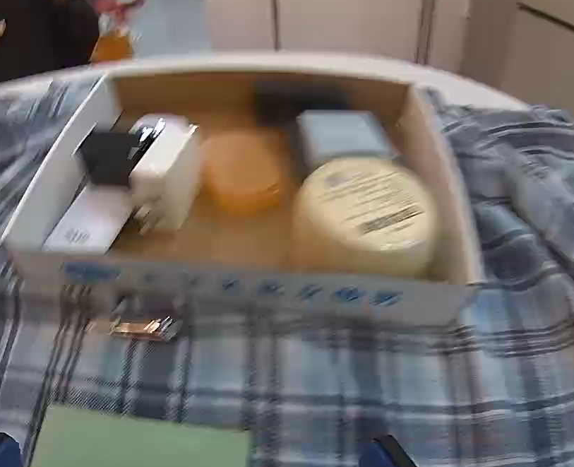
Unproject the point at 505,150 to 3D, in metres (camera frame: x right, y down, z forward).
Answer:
(0.167, -0.068, 0.296)

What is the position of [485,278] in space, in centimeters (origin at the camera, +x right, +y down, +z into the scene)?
(12.2, 2.2, 24.5)

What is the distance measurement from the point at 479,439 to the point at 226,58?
0.398 metres

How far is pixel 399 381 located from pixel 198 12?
2.933 metres

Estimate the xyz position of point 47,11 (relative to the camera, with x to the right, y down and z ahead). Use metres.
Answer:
(-0.687, -0.746, 1.097)

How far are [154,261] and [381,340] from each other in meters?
0.117

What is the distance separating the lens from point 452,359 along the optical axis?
0.205m

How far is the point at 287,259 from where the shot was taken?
24.2 cm

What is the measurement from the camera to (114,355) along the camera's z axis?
0.643 ft

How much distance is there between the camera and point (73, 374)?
18.7cm

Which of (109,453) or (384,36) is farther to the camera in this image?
(384,36)

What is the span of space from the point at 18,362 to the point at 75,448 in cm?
6.6

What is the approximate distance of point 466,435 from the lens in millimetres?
180

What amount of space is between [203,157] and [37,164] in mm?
142

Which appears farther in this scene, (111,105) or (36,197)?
(111,105)

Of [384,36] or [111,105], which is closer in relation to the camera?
[111,105]

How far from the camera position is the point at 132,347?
7.85 inches

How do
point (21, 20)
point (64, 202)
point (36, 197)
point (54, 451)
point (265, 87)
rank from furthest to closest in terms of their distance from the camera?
point (21, 20) → point (265, 87) → point (64, 202) → point (36, 197) → point (54, 451)

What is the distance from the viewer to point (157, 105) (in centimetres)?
32.9

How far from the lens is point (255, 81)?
12.39 inches

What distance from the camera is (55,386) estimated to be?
181mm

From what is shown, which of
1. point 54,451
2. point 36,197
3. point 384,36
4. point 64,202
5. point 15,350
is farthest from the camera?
point 384,36

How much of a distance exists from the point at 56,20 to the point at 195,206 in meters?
1.273
